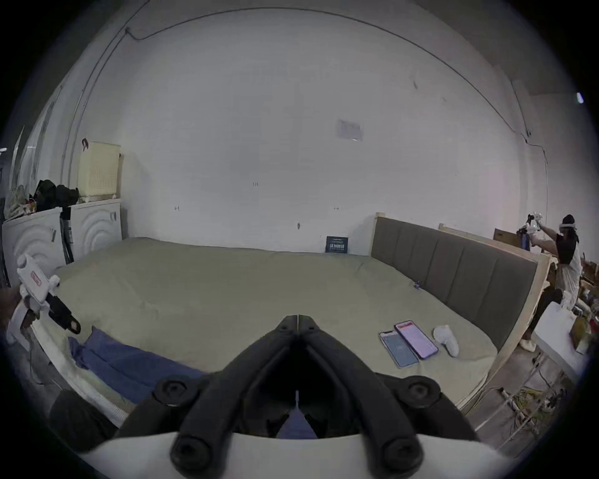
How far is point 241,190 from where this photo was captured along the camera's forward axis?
119.2 cm

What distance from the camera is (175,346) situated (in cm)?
31.7

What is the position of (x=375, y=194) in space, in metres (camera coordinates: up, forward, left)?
(0.365, 1.301, -0.606)

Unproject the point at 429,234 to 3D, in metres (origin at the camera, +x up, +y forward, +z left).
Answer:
(0.028, 0.702, -0.620)

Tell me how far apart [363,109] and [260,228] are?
127.9cm

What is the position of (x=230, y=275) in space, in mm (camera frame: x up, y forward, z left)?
(-164, 759, 314)

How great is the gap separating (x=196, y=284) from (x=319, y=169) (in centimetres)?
107.1

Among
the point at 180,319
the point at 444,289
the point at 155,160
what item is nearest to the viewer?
the point at 180,319

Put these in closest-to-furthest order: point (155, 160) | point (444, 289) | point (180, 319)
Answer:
1. point (180, 319)
2. point (444, 289)
3. point (155, 160)

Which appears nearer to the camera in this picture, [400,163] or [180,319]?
[180,319]

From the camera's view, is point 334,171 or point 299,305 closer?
point 299,305

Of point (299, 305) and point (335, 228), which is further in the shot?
point (335, 228)

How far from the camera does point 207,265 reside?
840mm

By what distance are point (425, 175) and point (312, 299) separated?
1536 millimetres

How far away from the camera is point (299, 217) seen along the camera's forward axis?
1.280m

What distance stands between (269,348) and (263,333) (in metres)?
0.429

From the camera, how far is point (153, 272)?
2.087ft

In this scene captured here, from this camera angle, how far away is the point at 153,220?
1149mm

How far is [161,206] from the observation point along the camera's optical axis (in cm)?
113.7

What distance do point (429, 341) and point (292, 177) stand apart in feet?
3.944

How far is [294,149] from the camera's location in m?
1.169

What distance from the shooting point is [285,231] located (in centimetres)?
129.0

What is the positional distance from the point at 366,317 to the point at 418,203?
1321 millimetres
